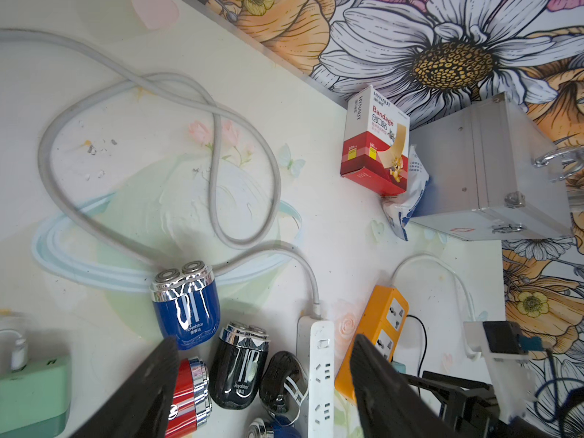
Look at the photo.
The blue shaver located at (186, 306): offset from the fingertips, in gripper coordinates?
Left: 7.1cm, down: 7.9cm, forward: 9.6cm
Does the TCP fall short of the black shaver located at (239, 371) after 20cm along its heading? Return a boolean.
False
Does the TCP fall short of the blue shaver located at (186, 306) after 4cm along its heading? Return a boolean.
True
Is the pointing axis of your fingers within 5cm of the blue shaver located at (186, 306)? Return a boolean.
False
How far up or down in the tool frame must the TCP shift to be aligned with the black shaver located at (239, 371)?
Down: 15.0cm
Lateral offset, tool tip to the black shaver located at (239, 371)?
Left: 2.7cm
